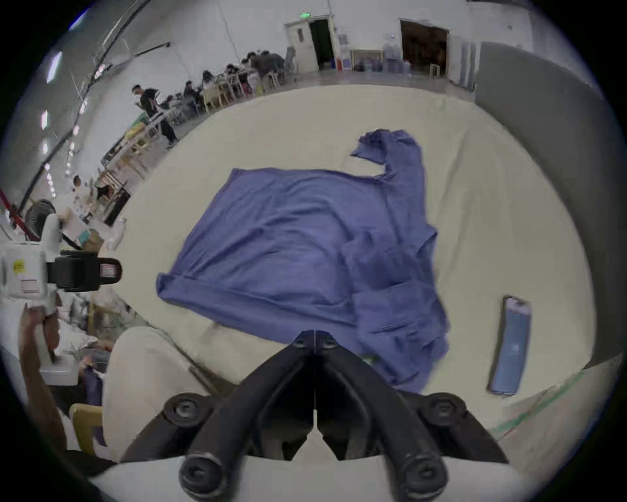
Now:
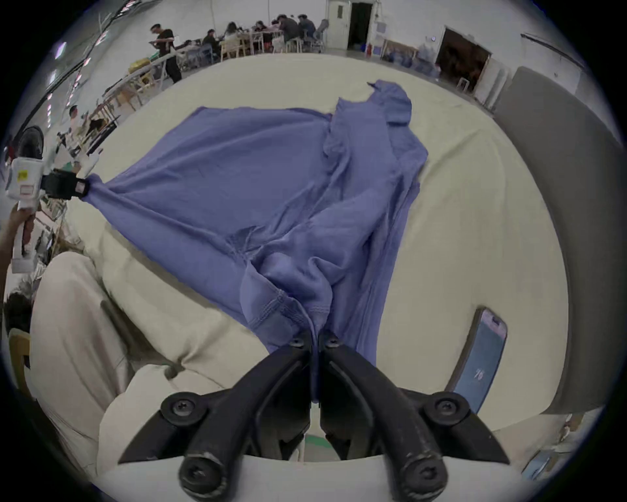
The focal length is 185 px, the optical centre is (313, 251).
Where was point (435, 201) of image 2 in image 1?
[454, 220]
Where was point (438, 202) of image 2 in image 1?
[456, 221]
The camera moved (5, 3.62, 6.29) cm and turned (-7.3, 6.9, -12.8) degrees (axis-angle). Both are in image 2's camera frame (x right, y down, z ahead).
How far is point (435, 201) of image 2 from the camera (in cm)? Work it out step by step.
In image 1: (454, 220)
Lens distortion: too large to triangulate
Depth ≈ 22.3 cm
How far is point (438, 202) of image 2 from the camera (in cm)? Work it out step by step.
In image 1: (456, 221)
Lens distortion: too large to triangulate
Depth ≈ 22.2 cm
